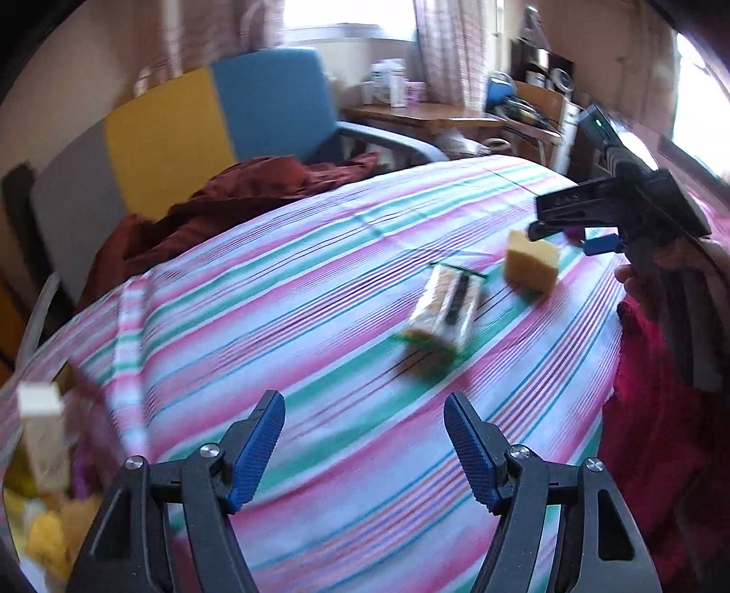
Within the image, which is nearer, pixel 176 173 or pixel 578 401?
pixel 578 401

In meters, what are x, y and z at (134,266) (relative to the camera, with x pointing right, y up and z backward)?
(-0.416, 0.096, -0.377)

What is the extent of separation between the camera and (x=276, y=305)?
0.26 meters

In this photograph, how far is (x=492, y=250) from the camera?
0.30m

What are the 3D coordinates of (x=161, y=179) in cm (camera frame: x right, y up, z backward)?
(-60.4, 41.7, -59.8)

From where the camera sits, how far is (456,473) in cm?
15.1

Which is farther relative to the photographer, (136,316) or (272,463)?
(136,316)

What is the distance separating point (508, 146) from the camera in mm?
807

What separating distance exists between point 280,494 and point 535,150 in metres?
2.17

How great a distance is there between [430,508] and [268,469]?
10.7 centimetres

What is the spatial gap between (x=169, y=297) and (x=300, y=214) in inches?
8.32

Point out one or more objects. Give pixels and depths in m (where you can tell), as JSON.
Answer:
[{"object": "clear-wrapped snack pack", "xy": [440, 315]}, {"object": "striped bedspread", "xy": [283, 292], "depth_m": 0.270}, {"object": "yellow sponge", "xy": [532, 265], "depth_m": 0.235}]

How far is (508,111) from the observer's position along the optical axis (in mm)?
1166

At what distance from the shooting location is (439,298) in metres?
0.23

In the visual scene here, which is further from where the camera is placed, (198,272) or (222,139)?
(222,139)

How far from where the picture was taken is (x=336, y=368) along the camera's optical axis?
0.21 metres

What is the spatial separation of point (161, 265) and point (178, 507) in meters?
0.34

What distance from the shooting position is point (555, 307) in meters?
0.23
